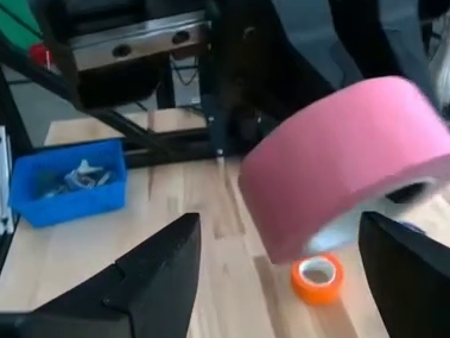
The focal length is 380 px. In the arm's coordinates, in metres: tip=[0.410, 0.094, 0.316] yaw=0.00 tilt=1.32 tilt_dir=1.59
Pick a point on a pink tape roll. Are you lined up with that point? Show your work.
Pink tape roll: at (367, 146)
Where the gripper would land if it went straight down: (286, 226)
Gap right in the picture ~ 0.018 m
Gap up in the picture ~ -0.005 m (measured in the arm's xy plane; from this camera angle, the point appears above the landing spot)
Picture right, in the arm's axes = (cos(yaw), sin(yaw)) = (cos(0.00), sin(0.00)) = (1.000, 0.000)
Picture up, in the arm's axes = (-sin(yaw), cos(yaw)) = (0.000, 1.000)
Move = gap right * picture right + gap up * picture up = 0.018 * (1.000, 0.000) + (-0.005) * (0.000, 1.000) = (0.018, -0.005) m
New position = tip + move = (0.410, 0.094) + (0.018, -0.005) = (0.428, 0.089) m
Distance to move = sqrt(0.018**2 + (-0.005)**2) = 0.019 m
Lined up (within 0.02 m)? 0.019 < 0.02, so yes
